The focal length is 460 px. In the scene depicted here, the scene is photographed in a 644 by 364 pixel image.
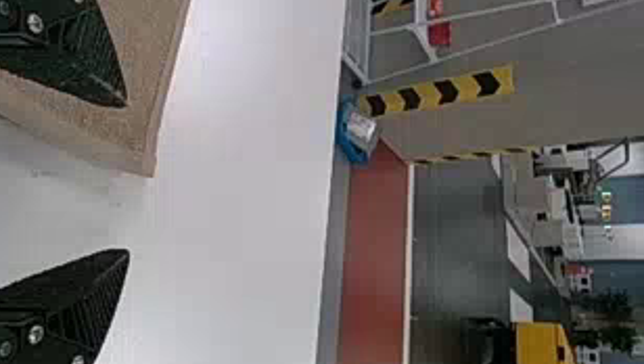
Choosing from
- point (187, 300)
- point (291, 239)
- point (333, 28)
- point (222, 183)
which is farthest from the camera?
point (333, 28)

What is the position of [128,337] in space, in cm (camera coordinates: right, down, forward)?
(-12.7, 10.3, 29.0)

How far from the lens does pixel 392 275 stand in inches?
110.74

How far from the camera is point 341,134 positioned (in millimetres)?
2269

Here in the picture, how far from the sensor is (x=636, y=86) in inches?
82.82

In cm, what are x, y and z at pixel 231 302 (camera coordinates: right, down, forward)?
(-7.7, 10.1, 37.9)

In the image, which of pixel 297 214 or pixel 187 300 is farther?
pixel 297 214

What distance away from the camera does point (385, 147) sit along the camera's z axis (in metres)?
2.93

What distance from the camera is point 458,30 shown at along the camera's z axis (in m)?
2.36

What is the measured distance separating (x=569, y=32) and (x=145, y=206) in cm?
223.0

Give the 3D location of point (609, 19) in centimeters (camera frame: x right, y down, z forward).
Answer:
(121.5, -68.9, 198.8)

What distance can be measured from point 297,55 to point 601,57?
1915 mm

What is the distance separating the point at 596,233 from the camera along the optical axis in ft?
38.99

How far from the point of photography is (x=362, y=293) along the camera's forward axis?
8.035 feet

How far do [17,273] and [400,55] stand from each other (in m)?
2.43

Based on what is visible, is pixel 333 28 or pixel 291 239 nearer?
pixel 291 239

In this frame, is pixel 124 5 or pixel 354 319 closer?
pixel 124 5

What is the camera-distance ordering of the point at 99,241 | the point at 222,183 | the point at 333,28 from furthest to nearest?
the point at 333,28
the point at 222,183
the point at 99,241

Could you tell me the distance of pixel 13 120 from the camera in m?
0.24

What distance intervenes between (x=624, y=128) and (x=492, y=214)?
3.39m

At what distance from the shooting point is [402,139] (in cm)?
279.0

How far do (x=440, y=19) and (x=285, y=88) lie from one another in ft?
5.98

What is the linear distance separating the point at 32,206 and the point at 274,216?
0.23 metres
